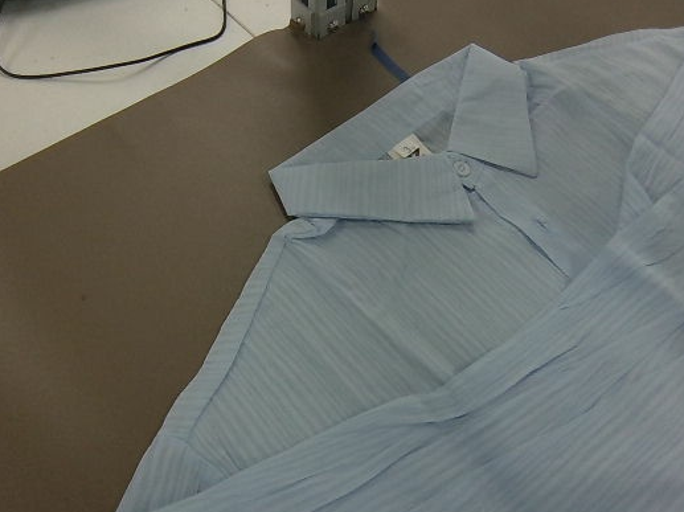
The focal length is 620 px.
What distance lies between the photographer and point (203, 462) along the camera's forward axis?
0.315 metres

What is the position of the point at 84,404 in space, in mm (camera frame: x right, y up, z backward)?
(-137, -79, -329)

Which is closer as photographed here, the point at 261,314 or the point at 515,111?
the point at 261,314

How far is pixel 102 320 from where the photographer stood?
355mm

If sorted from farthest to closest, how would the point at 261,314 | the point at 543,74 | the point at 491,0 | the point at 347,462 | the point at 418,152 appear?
the point at 491,0 > the point at 543,74 > the point at 418,152 > the point at 261,314 > the point at 347,462

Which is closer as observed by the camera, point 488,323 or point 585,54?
point 488,323

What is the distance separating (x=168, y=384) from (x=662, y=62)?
1.483ft

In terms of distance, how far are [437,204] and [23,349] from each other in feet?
0.861

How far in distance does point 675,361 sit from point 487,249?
128 millimetres

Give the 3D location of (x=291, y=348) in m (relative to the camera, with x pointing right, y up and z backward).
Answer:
(-0.029, -0.053, -0.351)

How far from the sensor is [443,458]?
1.053 feet

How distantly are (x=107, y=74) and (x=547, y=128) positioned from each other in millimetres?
420

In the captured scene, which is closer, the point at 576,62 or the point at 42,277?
the point at 42,277

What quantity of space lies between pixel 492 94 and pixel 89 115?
368 mm

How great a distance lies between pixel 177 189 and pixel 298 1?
0.178 m

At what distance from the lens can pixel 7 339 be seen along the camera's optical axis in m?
0.346

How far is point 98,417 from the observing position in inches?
12.82

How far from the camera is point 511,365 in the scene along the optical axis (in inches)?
13.80

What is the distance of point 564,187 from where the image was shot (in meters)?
0.425

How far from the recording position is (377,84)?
471 mm

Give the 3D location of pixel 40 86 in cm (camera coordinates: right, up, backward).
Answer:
(-28.7, 16.1, -59.6)

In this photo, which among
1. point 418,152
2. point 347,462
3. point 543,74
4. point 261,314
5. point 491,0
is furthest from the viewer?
point 491,0

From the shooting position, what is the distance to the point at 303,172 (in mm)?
412
